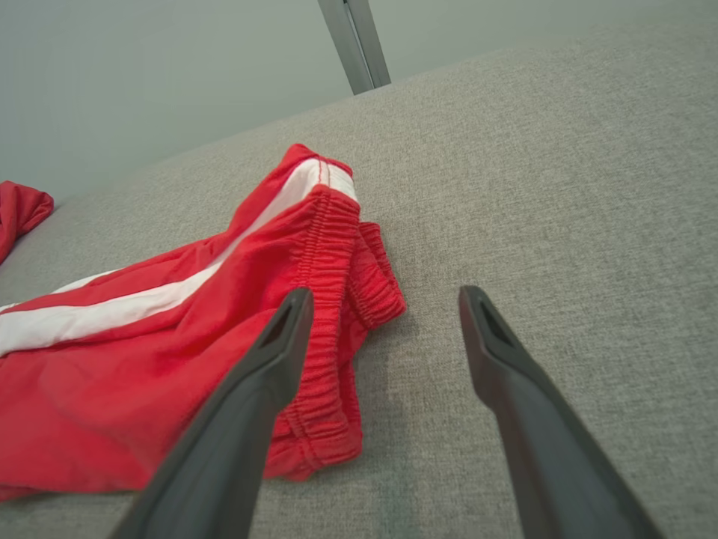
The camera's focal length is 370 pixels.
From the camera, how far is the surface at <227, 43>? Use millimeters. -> 573 mm
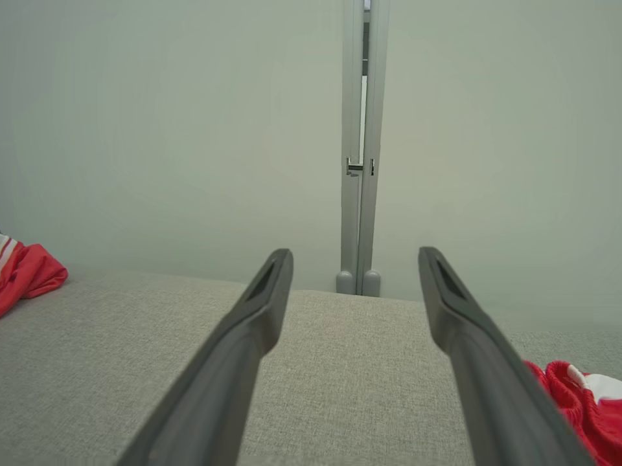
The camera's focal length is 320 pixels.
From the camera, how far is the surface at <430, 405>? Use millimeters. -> 253 mm
